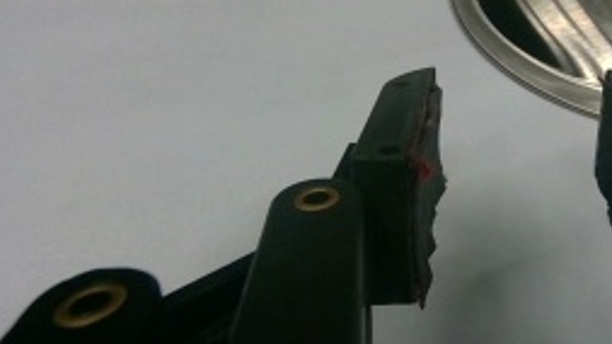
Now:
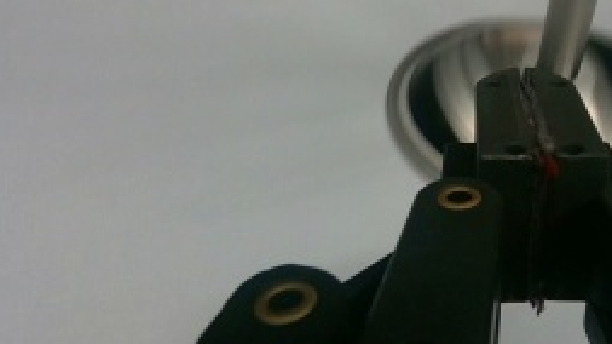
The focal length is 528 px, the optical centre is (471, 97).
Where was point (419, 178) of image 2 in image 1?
[495, 67]
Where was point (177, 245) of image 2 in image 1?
[222, 137]
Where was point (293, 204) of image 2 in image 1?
[350, 96]
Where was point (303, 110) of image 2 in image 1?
out of view
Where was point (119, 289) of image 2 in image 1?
[161, 182]
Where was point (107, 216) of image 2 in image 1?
[144, 105]
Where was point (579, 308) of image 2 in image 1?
out of view
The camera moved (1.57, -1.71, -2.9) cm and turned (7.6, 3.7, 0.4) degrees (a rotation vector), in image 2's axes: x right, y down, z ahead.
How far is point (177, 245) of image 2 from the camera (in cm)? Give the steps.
In image 1: (222, 137)
Lens distortion: small
Corrected for the turn = (222, 137) rotated by (-7.6, -3.7, -0.4) degrees = (174, 213)
Disparity in y = 213 − 245 = -32 px
Pixels from centre = 213 − 97 = 116 px
Depth = (focal length × move down − pixels from centre × move ahead) ÷ disparity = (528 × (-1.71) − 116 × (-2.9)) ÷ (-32) = (-902.88 − (-336.4)) ÷ (-32) = -566.48 ÷ (-32) = 17.7 cm
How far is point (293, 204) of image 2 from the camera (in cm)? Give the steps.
In image 1: (350, 96)
Lens distortion: small
Corrected for the turn = (350, 96) rotated by (-7.6, -3.7, -0.4) degrees = (312, 168)
Disparity in y = 168 − 204 = -36 px
Pixels from centre = 168 − 97 = 71 px
Depth = (focal length × move down − pixels from centre × move ahead) ÷ disparity = (528 × (-1.71) − 71 × (-2.9)) ÷ (-36) = (-902.88 − (-205.9)) ÷ (-36) = -696.98 ÷ (-36) = 19.4 cm
